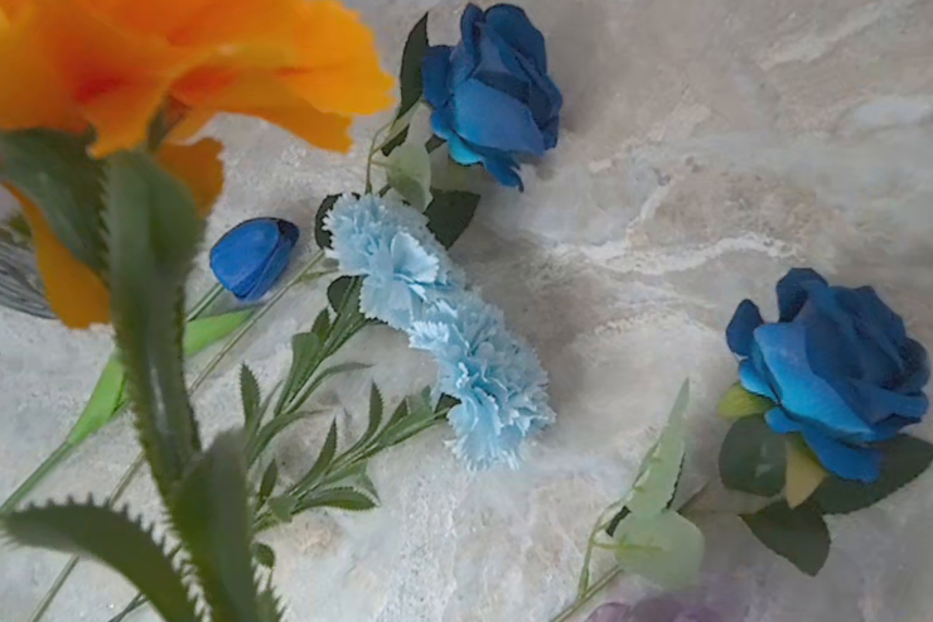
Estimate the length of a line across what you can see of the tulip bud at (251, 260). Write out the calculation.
True size ≈ 4.6 cm
Edges: (224, 288), (291, 221)
Size in the image = √((291 - 224)² + (288 - 221)²) = 95 px
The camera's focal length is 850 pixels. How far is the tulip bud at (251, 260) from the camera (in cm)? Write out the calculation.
Distance from the camera = focal length × true size / size in the image = 850 × 4.6 / 95 = 41.2 cm
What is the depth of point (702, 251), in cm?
38.0
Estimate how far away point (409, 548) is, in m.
0.39
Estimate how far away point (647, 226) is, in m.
0.39
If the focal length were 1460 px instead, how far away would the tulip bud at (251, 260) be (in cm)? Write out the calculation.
Distance from the camera = focal length × true size / size in the image = 1460 × 4.6 / 95 = 70.7 cm
